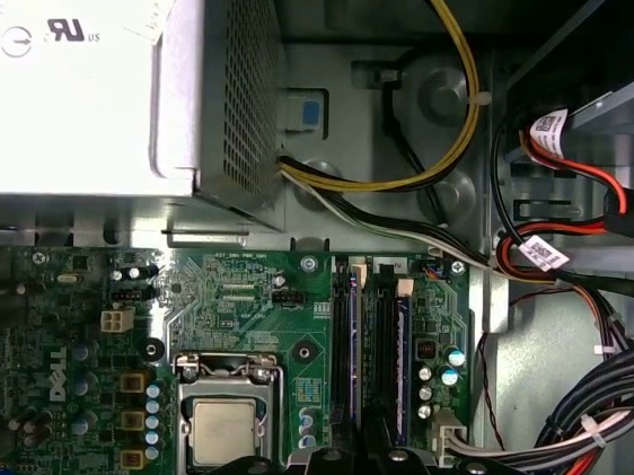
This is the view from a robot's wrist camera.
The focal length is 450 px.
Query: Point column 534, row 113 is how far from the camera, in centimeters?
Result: Somewhere near 16.7 centimeters.
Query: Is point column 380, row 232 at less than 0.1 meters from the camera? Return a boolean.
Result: False
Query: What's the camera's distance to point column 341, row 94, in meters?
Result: Roughly 0.232 meters from the viewpoint.
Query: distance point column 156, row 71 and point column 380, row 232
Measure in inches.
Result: Around 5.9 inches, point to point.
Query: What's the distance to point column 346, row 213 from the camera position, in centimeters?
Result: 21.2 centimeters from the camera.
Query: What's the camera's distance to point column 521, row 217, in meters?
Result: Estimated at 0.219 meters.
